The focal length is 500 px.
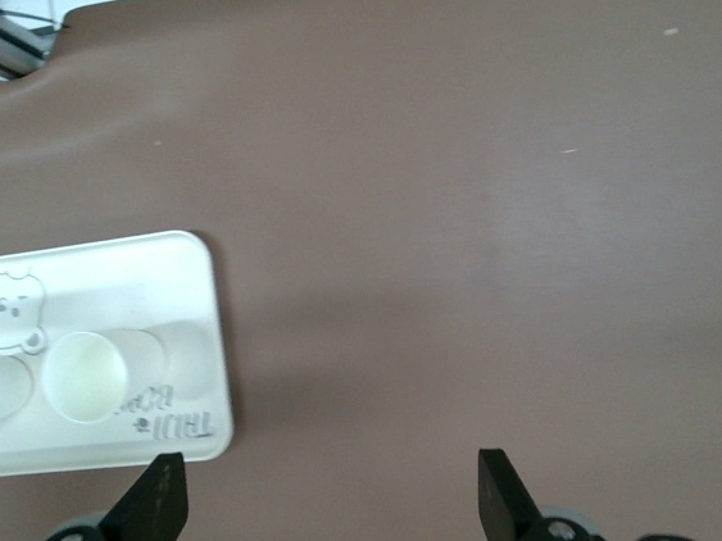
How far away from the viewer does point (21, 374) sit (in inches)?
19.88

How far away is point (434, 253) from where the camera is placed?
44.7cm

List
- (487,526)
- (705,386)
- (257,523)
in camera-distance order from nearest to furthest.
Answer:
(487,526) < (705,386) < (257,523)

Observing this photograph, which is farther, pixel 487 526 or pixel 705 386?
pixel 705 386

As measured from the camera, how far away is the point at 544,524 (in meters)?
0.105

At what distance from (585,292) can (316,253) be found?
0.242 metres

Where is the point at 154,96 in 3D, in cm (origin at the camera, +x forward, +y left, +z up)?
(48.4, 20.1, 16.9)

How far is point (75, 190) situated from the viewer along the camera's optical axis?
1.627 ft

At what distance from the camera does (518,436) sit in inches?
17.16

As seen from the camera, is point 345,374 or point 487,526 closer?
point 487,526

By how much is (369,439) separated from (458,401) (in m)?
0.089

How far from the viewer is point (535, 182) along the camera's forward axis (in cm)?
43.4

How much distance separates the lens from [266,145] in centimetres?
46.9

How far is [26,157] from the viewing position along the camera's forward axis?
0.503 meters

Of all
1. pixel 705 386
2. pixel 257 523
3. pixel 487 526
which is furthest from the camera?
pixel 257 523

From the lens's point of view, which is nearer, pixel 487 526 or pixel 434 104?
pixel 487 526

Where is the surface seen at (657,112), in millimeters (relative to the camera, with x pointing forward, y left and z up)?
(419, -252, 135)

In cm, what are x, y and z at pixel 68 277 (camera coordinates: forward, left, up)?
(49.5, 29.2, -0.7)

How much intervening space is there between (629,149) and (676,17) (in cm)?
11.6

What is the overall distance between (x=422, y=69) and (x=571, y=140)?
145 mm

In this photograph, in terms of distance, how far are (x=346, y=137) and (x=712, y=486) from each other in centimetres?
43.9

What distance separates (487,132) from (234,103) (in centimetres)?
23.8

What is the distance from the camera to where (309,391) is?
463mm
